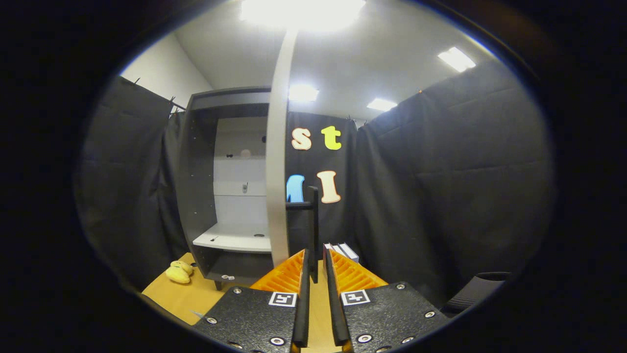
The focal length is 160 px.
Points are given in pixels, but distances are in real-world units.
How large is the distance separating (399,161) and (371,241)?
77.0 centimetres

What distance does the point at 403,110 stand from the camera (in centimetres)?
97.0

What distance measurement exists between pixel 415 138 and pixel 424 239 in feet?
2.36

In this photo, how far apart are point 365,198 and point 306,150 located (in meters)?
0.75

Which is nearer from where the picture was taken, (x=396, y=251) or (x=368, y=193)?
(x=396, y=251)

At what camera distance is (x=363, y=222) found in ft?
4.40

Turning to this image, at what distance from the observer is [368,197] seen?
4.382ft

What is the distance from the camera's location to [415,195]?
86.8 cm

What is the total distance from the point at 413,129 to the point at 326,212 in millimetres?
1045

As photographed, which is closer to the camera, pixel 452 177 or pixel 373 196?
pixel 452 177

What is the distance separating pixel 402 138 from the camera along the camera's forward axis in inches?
39.78

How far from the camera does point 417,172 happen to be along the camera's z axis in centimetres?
86.4

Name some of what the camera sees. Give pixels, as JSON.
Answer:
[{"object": "small white box", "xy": [343, 251]}, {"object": "wooden table", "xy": [196, 299]}, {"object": "black bar handle", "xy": [314, 220]}, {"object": "grey cabinet", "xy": [198, 196]}, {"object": "white shelf", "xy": [235, 240]}]

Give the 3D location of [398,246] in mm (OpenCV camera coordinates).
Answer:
(560, 501, 925)

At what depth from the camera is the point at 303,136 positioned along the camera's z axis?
59.60 inches

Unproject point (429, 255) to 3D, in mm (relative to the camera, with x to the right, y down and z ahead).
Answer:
(639, 474, 661)

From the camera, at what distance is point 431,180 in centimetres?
74.1

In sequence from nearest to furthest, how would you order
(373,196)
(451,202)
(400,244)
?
(451,202)
(400,244)
(373,196)
